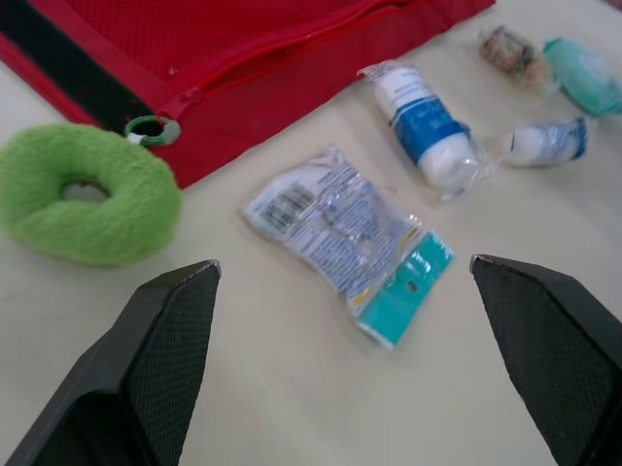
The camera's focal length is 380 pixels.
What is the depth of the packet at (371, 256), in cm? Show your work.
Actual size ≈ 9.5 cm
Endpoints: (283, 173), (420, 302)
Apparent size = sqrt((420 - 283)^2 + (302 - 173)^2) = 188 px
Distance = focal length * actual size / apparent size = 380 * 9.5 / 188 = 19.2 cm
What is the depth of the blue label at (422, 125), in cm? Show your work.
Actual size ≈ 3.4 cm
Endpoints: (400, 141), (446, 110)
Apparent size = sqrt((446 - 400)^2 + (141 - 110)^2) = 55 px
Distance = focal length * actual size / apparent size = 380 * 3.4 / 55 = 23.5 cm
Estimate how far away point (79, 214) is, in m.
0.13
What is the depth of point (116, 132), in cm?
17.0
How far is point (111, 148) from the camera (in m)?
0.14
